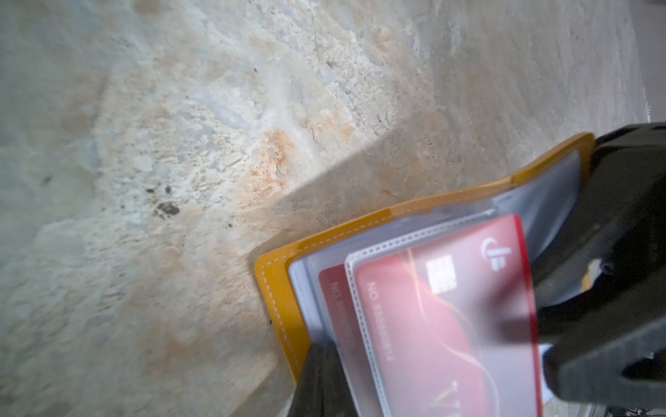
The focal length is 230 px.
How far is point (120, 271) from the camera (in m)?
0.072
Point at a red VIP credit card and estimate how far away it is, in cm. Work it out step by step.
Pixel: (447, 299)
Endpoints: (371, 346), (535, 313)
Span in the image = √((535 - 371)² + (346 - 313)²) = 167 px
Physical span ≈ 5.5 cm
Distance = focal length × physical span / span in the image = 230 × 5.5 / 167 = 7.6 cm
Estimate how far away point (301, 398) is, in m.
0.065
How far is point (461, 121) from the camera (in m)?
0.148
